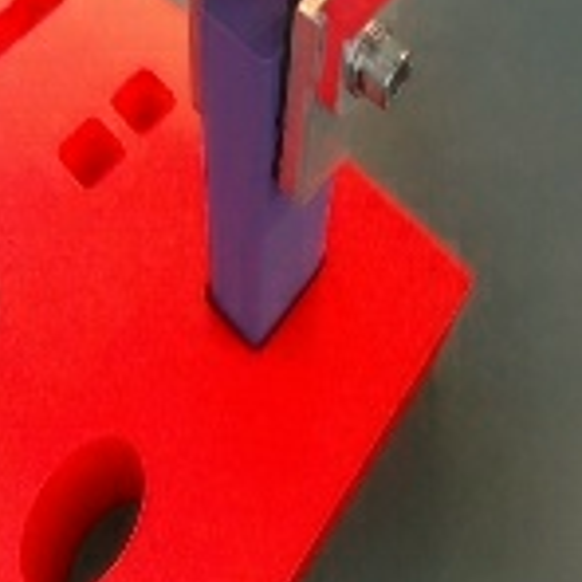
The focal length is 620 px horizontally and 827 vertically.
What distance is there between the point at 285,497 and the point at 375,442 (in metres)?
0.03

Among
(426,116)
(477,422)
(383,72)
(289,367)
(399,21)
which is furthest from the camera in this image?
(399,21)

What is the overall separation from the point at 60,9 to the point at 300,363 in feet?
0.47

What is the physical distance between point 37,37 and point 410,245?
0.15 m

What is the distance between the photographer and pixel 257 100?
0.411 feet

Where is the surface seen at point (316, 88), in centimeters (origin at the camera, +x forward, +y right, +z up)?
(11.5, 0.5, 2.8)

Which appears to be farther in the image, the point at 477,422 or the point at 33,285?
the point at 477,422

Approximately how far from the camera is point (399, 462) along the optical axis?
0.23 metres

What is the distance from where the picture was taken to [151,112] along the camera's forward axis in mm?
231

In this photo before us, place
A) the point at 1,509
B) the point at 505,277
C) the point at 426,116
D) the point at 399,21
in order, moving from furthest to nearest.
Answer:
the point at 399,21
the point at 426,116
the point at 505,277
the point at 1,509

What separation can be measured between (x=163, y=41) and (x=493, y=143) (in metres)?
0.15

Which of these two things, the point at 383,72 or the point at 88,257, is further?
the point at 88,257

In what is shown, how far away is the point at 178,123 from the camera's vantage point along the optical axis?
214 mm

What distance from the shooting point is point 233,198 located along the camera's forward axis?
151mm

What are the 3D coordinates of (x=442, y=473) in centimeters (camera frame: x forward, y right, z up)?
(22.8, 5.3, -4.8)

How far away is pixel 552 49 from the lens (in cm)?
31.5

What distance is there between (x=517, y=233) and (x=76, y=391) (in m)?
0.19

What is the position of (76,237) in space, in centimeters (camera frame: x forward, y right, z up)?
(19.3, -6.9, 1.3)

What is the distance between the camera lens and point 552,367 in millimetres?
248

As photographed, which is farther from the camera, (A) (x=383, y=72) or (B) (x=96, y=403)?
(B) (x=96, y=403)

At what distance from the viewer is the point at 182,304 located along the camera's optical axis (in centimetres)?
18.8

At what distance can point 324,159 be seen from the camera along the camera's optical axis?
0.13m

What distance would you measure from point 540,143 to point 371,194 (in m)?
0.12
